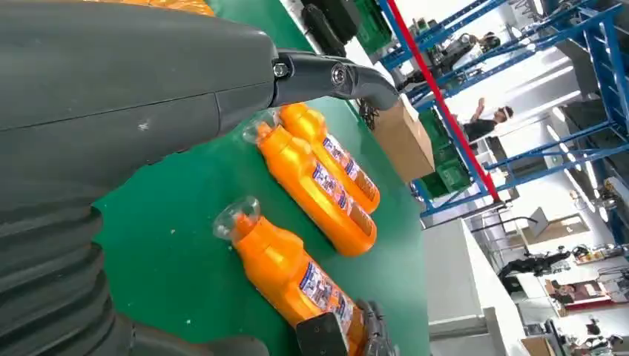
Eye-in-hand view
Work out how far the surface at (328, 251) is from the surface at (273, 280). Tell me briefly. ~196 millimeters
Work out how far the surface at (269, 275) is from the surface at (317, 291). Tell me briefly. ~68 millimeters
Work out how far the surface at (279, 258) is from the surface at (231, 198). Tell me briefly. ~107 millimeters
